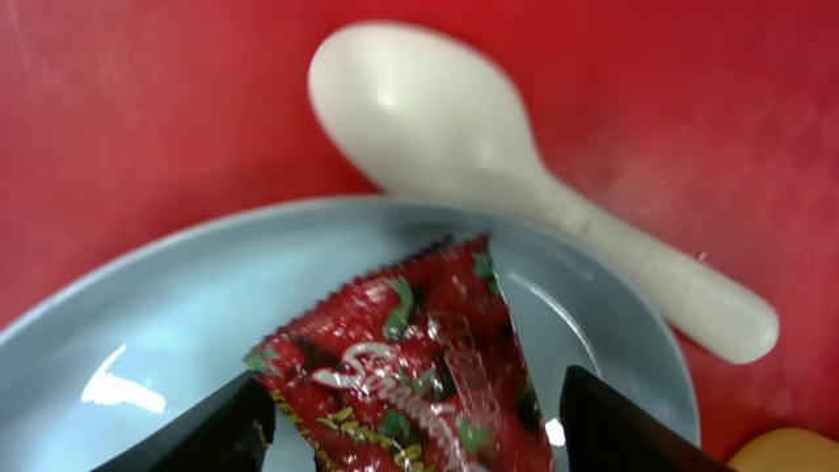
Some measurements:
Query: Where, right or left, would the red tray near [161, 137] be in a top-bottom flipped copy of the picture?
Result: left
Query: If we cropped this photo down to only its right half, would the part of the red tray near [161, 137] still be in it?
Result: no
